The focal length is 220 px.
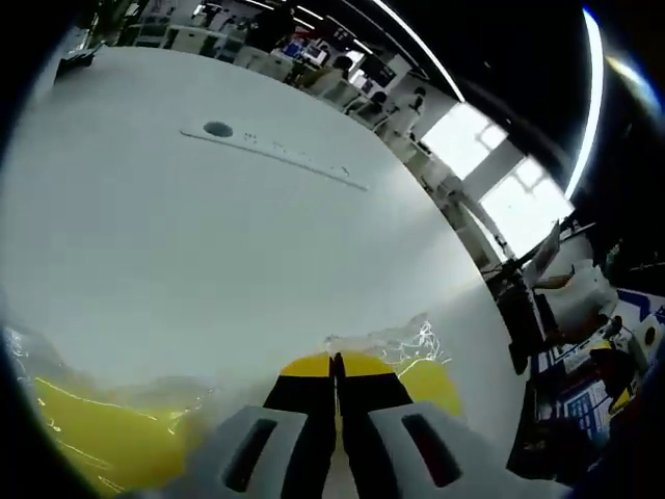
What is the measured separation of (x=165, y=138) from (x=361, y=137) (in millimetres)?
612

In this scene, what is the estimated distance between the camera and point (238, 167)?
7.76 inches

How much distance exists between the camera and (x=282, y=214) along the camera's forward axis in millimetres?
195

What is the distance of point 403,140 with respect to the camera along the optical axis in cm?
328.8

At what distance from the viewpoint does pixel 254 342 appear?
0.370 ft

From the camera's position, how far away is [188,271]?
11.1 cm

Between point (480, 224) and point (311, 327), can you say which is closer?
point (311, 327)

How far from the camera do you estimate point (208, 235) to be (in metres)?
0.135

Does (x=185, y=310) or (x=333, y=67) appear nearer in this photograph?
(x=185, y=310)

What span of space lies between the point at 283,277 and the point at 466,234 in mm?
2163

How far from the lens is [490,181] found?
369.5cm

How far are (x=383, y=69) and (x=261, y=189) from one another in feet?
11.907

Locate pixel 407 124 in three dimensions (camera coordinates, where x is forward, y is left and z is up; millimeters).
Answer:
(2758, -1056, 1863)

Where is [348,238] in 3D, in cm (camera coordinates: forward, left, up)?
(23.7, -1.3, 1.2)

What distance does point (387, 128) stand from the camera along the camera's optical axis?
2.856 m

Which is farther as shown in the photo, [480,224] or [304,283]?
[480,224]

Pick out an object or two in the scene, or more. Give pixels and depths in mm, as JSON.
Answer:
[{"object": "flat socket strip", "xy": [272, 152], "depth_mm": 254}]

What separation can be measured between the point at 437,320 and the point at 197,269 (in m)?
0.266
